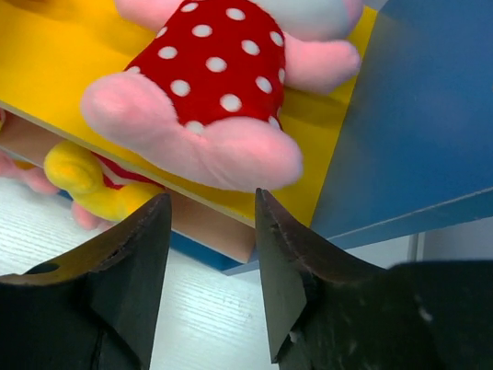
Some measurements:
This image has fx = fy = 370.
Could you check whether the gripper is right or left of the yellow board at (34,54) in this image?
right
is the plush at (251,10) on the right or left of the robot hand in this shot?
right
